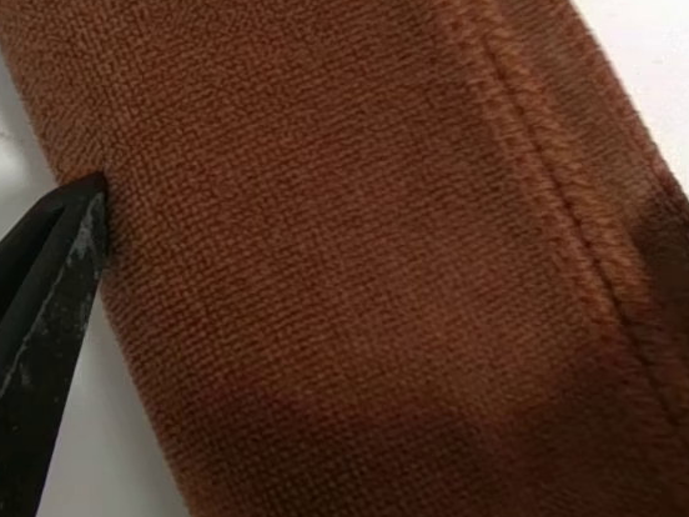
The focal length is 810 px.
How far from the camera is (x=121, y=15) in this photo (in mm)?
124

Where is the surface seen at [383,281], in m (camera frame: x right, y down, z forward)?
(0.006, 0.003, 0.117)

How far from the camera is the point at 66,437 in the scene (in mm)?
146

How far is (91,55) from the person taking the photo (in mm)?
125

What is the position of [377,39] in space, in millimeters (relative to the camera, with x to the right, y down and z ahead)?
(5, -34, 123)

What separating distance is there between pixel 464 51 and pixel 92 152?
0.198 feet

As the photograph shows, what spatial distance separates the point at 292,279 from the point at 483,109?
0.131 ft

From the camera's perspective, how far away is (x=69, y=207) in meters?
0.113

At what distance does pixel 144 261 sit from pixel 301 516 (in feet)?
0.143

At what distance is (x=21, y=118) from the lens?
0.155 meters

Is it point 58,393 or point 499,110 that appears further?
point 499,110

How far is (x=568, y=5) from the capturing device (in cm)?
14.3

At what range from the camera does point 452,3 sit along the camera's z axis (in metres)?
0.126

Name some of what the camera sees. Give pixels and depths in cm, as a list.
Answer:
- cloth [343, 139]: 12.0 cm

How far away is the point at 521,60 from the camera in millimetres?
127

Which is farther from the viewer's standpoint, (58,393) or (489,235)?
(489,235)
